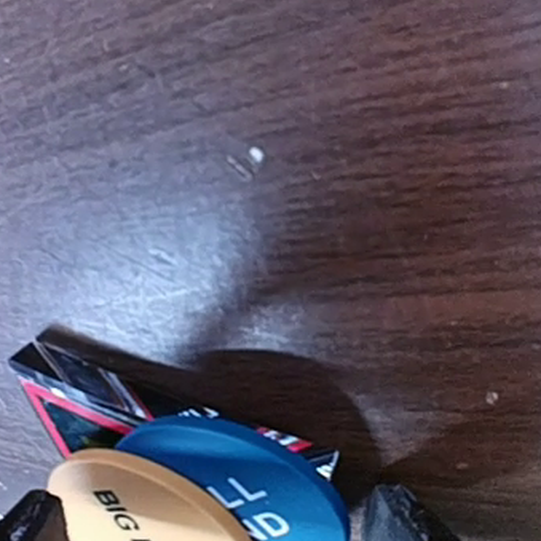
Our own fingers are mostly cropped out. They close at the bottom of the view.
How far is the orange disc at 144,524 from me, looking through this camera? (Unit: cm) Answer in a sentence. The range from the camera to the orange disc at 144,524 is 9.3cm.
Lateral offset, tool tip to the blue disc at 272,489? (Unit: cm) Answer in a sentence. The side offset from the fingertips to the blue disc at 272,489 works out to 0.9cm to the right.
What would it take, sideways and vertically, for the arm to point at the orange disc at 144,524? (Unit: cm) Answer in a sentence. The lateral and vertical move bringing the gripper in line with the orange disc at 144,524 is 1.4cm to the left and 0.2cm down.
